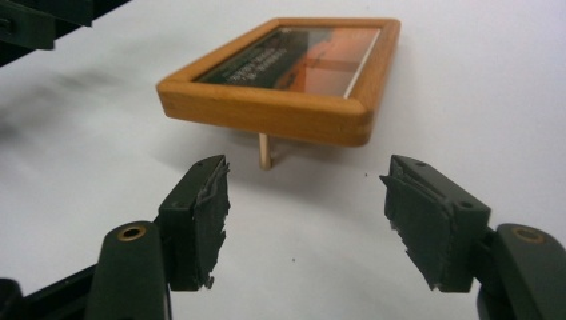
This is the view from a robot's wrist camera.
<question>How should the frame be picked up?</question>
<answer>Grip it gently by its rim, without pressing on the panel inside.</answer>
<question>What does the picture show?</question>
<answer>A wooden-framed picture is propped up on a white surface in front of a dark gripper's open jaws.</answer>
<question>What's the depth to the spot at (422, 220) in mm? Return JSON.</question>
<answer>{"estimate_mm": 79}</answer>
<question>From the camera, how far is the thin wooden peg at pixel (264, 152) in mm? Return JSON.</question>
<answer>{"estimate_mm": 183}</answer>
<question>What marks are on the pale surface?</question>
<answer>A few tiny dark specks.</answer>
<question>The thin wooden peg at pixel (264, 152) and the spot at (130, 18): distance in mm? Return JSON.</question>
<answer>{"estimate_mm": 337}</answer>
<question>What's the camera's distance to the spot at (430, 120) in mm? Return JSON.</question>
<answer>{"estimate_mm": 196}</answer>
